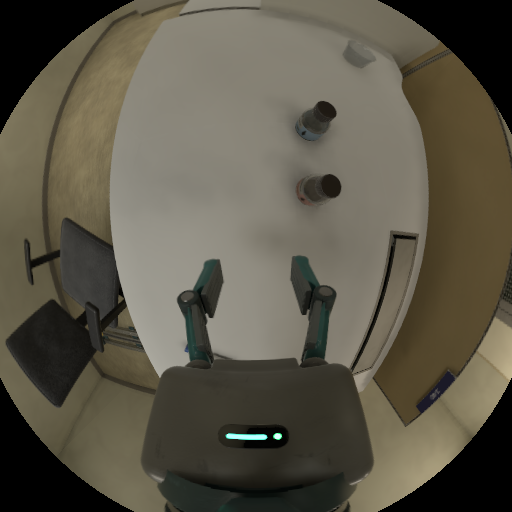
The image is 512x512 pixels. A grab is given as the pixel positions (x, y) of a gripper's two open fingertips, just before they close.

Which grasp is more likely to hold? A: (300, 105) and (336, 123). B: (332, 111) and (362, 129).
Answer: A

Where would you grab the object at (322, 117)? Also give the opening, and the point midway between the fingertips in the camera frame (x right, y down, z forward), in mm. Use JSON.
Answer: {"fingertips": [[313, 145], [315, 99]], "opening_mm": 81, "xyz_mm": [78, -178, 166]}

